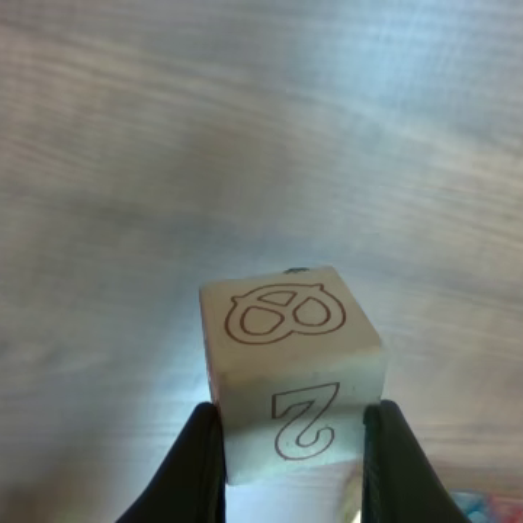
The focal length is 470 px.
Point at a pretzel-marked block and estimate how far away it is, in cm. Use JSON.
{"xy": [294, 353], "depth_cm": 8.2}
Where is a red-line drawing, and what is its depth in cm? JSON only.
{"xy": [307, 401], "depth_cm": 8.3}
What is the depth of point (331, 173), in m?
0.24
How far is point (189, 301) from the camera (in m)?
0.26
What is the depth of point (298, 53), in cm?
21.8
